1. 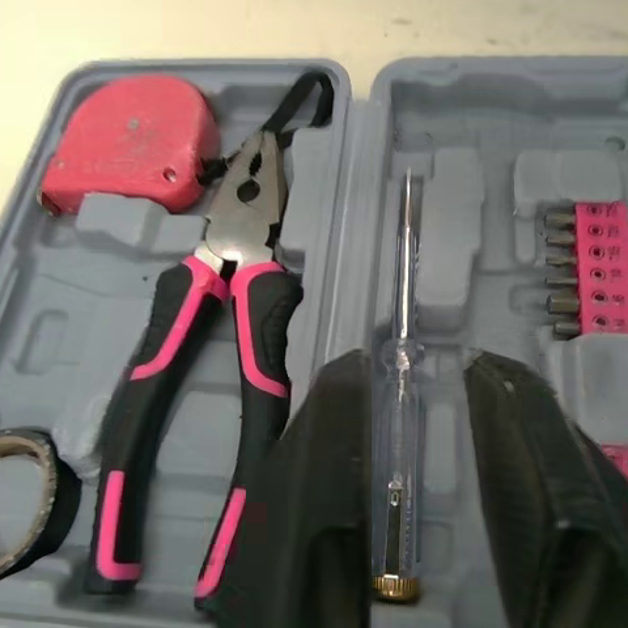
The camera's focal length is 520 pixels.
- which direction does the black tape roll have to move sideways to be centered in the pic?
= right
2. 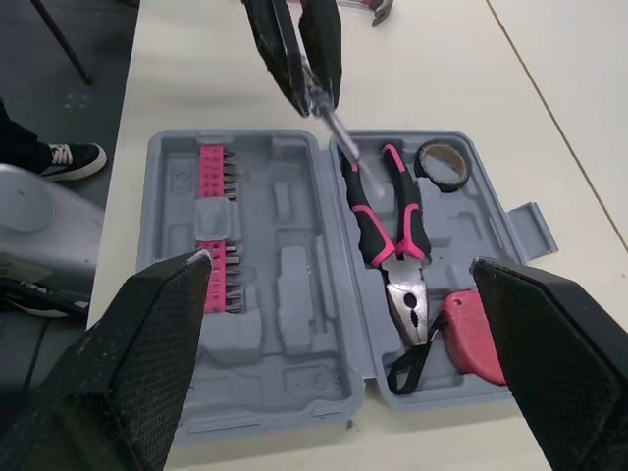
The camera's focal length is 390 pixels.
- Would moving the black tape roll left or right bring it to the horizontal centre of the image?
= left
